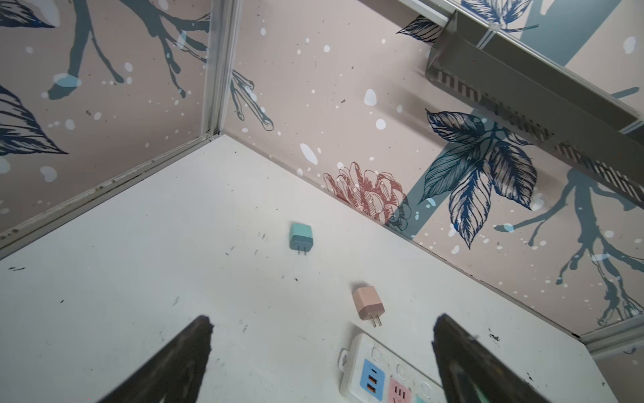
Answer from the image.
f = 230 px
- how far forward must the claw go to be level with the power strip near [379, 378]
Round it. Don't use digits.
- Eleven centimetres
- Side offset from my fingertips to the teal plug near [300, 238]? Round it. Don't use digits.
- Three centimetres to the left
- The power strip near [379, 378] on the left side of the tool? Write 1 for yes and 0 for no.
- 0
- How far must I push the gripper forward so the fingertips line up with the teal plug near [300, 238]? Round it. Don't use digits.
- Twenty-nine centimetres
- by how far is the power strip near [379, 378] above or below the gripper axis in the wrist cam image
Round it. Don't use digits.
- Twenty-six centimetres down
